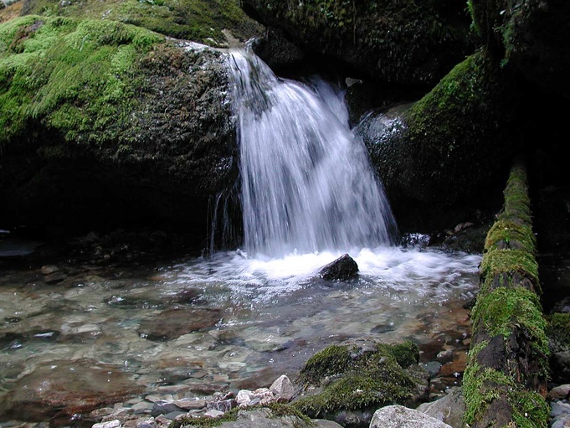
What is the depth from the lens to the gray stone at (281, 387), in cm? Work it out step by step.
Edges: (275, 379), (290, 400)
Real size across the line of sight ≈ 15.8 cm
Size in the image = √((290 - 275)² + (400 - 379)²) = 26 px
Focal length ≈ 530 px
Distance = focal length × real size / size in the image = 530 × 15.8 / 26 = 322.1 cm
